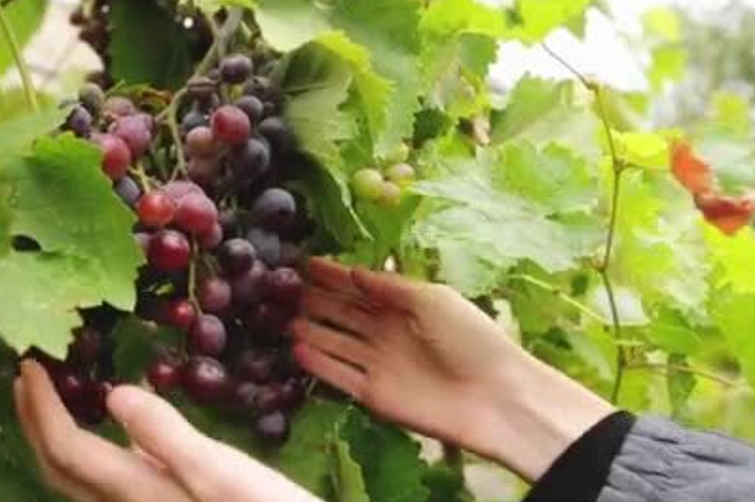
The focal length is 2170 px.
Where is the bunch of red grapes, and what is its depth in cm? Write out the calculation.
Pixel: (205, 245)
Endpoints: (198, 78), (209, 404)
Size in the image = sqrt((209 - 198)**2 + (404 - 78)**2) = 326 px
Actual size ~ 16.0 cm
Depth = focal length * actual size / size in the image = 2170 * 16.0 / 326 = 106.5 cm
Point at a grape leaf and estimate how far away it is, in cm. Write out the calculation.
Pixel: (492, 232)
Endpoints: (418, 215), (590, 252)
Size in the image = sqrt((590 - 418)**2 + (252 - 215)**2) = 176 px
Actual size ~ 9.1 cm
Depth = focal length * actual size / size in the image = 2170 * 9.1 / 176 = 112.2 cm
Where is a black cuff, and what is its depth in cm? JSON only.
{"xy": [570, 491], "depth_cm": 117.4}
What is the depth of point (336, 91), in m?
1.06
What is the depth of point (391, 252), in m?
1.19
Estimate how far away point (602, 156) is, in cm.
125.4
